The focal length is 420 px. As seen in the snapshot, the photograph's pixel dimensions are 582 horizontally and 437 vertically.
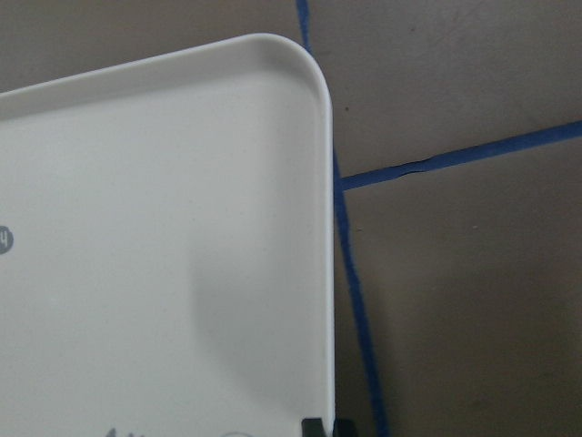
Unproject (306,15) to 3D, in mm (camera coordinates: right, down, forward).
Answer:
(12, -167, 348)

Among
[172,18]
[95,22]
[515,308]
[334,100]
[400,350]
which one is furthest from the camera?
[95,22]

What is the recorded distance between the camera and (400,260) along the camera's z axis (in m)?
0.314

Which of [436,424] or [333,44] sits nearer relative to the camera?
[436,424]

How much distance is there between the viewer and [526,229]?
0.284 metres

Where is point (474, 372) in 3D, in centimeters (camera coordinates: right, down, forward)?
(12.7, 10.9, 29.3)

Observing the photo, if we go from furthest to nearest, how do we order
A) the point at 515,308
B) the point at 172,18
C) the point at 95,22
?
the point at 95,22 > the point at 172,18 > the point at 515,308

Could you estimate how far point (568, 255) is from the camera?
0.274 meters

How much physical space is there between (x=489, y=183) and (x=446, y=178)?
0.029 meters

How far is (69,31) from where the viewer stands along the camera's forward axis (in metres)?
0.454

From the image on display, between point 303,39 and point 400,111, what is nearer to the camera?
point 400,111

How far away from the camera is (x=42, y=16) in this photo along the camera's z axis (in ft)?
1.550

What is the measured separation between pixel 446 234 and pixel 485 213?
3.0 centimetres

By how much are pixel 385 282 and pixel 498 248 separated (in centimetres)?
8.2

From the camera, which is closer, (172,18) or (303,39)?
(303,39)

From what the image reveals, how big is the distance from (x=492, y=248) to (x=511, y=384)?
93 millimetres

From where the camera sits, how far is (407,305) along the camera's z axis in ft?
1.022

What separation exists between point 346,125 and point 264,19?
12.2cm

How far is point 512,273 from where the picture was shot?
0.286m

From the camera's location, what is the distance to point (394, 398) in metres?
0.313

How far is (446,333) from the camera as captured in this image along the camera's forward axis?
0.301 metres

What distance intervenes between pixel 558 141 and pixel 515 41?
0.076 meters

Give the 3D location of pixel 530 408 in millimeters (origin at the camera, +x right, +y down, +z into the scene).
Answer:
(159, 127, 279)
